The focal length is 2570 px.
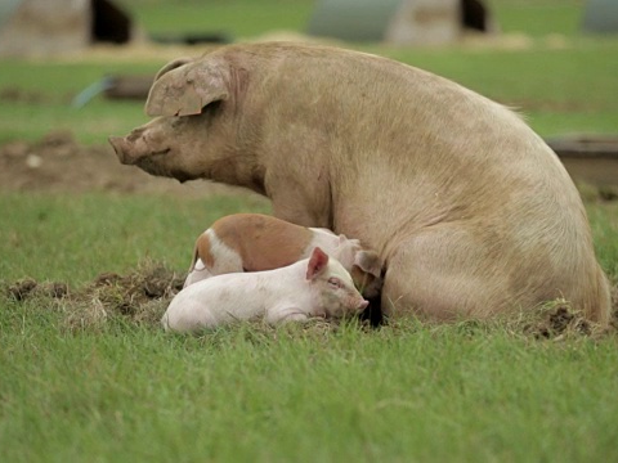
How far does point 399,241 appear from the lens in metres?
12.5

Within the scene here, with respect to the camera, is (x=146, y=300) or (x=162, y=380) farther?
(x=146, y=300)

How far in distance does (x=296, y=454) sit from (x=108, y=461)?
64 centimetres

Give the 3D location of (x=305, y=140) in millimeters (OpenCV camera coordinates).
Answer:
(-17, -466, 13189)

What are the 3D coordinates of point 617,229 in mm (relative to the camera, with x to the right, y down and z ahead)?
(2139, -13, 17789)

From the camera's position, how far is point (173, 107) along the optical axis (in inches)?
543

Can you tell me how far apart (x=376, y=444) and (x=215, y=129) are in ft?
19.0

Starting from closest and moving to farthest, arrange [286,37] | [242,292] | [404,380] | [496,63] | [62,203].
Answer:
[404,380]
[242,292]
[62,203]
[496,63]
[286,37]

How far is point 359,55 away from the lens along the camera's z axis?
13.6 metres

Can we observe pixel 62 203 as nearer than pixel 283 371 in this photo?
No

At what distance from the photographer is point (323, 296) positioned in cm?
1182

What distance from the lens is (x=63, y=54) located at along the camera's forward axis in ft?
192

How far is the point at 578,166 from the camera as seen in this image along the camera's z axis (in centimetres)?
2188

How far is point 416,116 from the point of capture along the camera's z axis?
12838mm

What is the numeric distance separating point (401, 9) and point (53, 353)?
51129 millimetres

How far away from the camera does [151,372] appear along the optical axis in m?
10.4

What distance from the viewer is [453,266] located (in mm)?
11946

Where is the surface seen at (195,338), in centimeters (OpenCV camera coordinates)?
(-52, 49, 1163)

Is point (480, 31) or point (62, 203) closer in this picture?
point (62, 203)

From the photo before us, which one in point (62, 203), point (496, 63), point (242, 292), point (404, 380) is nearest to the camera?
point (404, 380)

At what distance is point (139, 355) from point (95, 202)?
36.6ft

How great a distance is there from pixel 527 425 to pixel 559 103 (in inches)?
1257

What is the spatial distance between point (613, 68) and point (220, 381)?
38.6m
